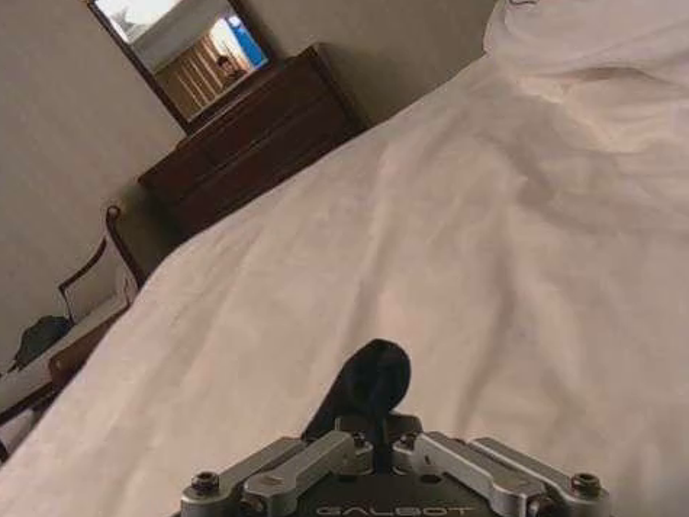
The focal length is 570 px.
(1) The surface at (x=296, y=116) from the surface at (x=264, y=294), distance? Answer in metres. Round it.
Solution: 2.18 metres
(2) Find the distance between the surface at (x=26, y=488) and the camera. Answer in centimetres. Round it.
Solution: 71 centimetres
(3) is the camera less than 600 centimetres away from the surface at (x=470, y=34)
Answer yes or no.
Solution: Yes
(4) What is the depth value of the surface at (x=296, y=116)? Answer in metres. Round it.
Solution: 2.81 metres
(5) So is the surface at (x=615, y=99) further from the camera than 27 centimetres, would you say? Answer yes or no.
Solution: Yes
